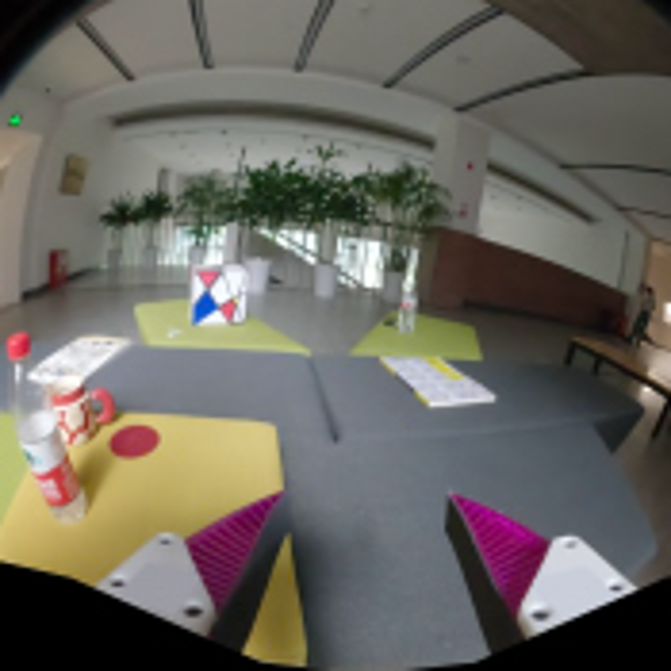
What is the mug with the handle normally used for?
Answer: It is normally used for holding a drink such as coffee or tea.
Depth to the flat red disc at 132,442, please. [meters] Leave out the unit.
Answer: 0.435
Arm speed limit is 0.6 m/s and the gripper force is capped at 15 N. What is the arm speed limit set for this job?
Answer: The arm speed limit is 0.6 m/s.
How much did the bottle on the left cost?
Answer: The photo can't tell us that.
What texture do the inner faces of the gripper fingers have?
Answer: They have a ribbed texture made of many thin parallel ridges.
